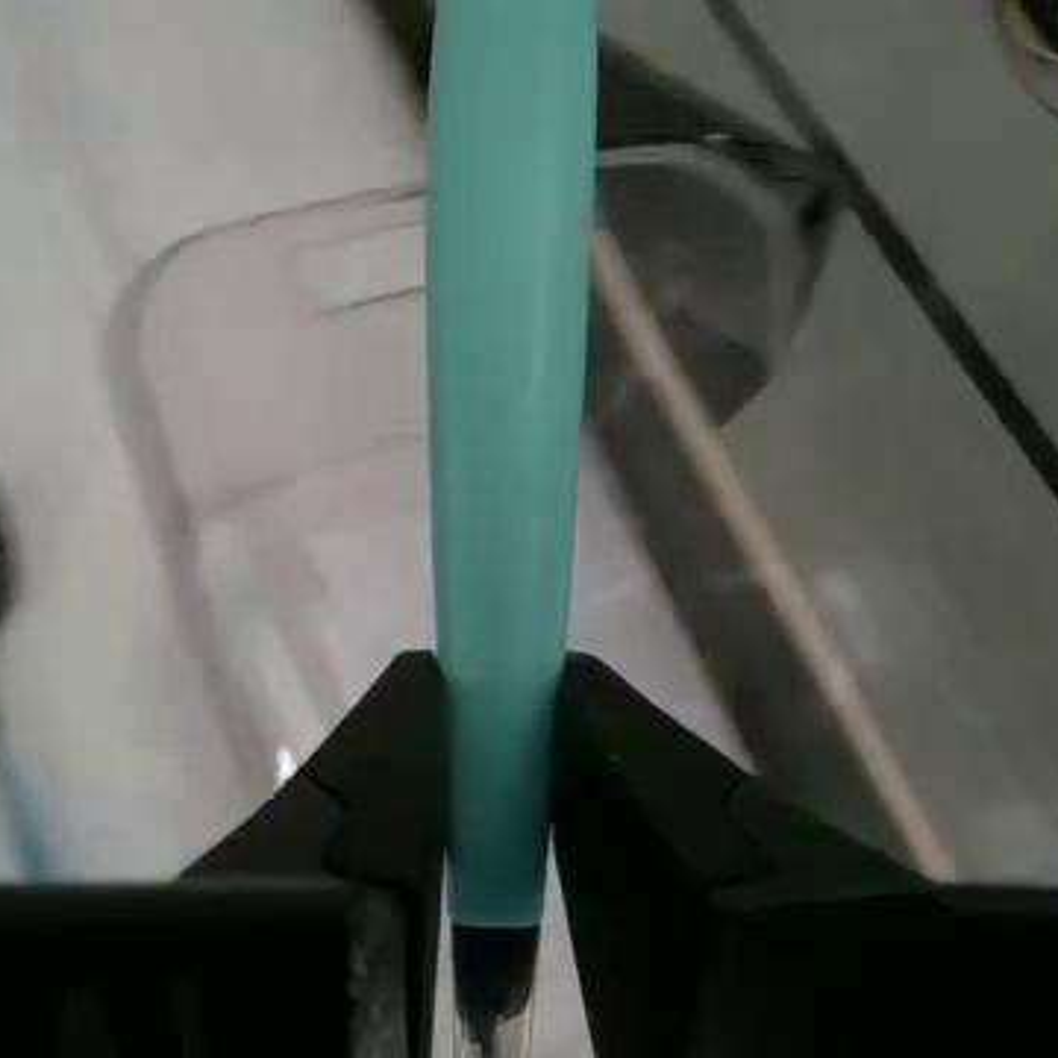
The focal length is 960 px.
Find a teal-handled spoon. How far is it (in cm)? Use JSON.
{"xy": [512, 383], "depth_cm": 8.7}
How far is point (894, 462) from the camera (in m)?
1.501
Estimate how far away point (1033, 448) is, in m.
1.577
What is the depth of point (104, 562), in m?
0.278
